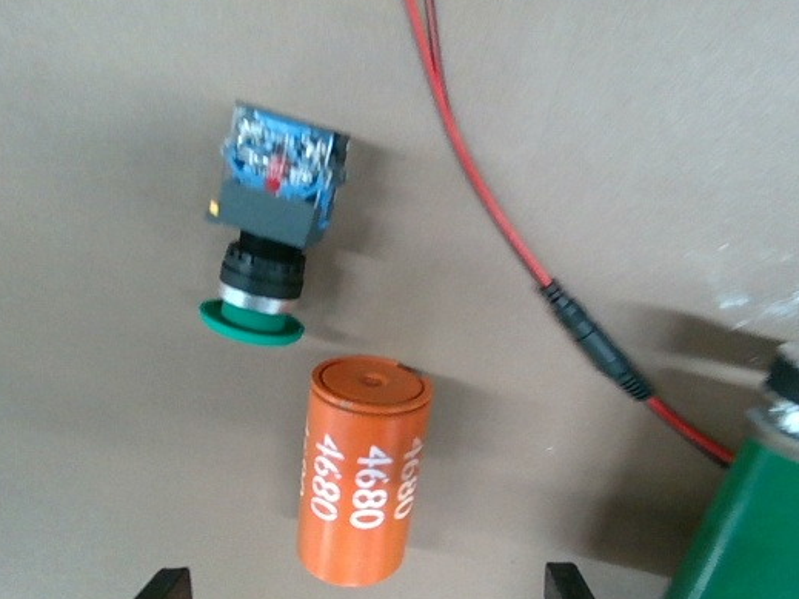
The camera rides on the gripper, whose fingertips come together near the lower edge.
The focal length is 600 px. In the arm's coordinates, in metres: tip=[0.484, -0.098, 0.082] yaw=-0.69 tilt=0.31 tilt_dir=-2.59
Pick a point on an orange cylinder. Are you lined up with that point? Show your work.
Orange cylinder: pixel (364, 475)
Spot straight below the gripper: (396, 467)
Error right in the image: about -0.012 m
Error up in the image: about -0.002 m
Image right, in the arm's axes = (cos(yaw), sin(yaw)) = (cos(-0.69), sin(-0.69)) = (0.771, -0.637)
Image up, in the arm's axes = (-sin(yaw), cos(yaw)) = (0.637, 0.771)
Move = error right * image right + error up * image up = -0.012 * (0.771, -0.637) + (-0.002) * (0.637, 0.771) = (-0.011, 0.006) m
Target = tip + move = (0.484, -0.098) + (-0.011, 0.006) = (0.473, -0.092) m
Distance to move = sqrt((-0.011)^2 + 0.006^2) = 0.013 m
Lined up (within 0.02 m)? 0.013 < 0.02, so yes
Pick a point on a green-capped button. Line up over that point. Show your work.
Green-capped button: pixel (271, 225)
Spot straight below the gripper: (396, 467)
Error right in the image: about -0.041 m
Error up in the image: about 0.086 m
Image right, in the arm's axes = (cos(yaw), sin(yaw)) = (cos(-0.69), sin(-0.69)) = (0.771, -0.637)
Image up, in the arm's axes = (-sin(yaw), cos(yaw)) = (0.637, 0.771)
Move = error right * image right + error up * image up = -0.041 * (0.771, -0.637) + 0.086 * (0.637, 0.771) = (0.023, 0.092) m
Target = tip + move = (0.484, -0.098) + (0.023, 0.092) = (0.507, -0.006) m
Distance to move = sqrt(0.023^2 + 0.092^2) = 0.095 m
Lined up already (within 0.02 m)? 0.095 >= 0.02, so no
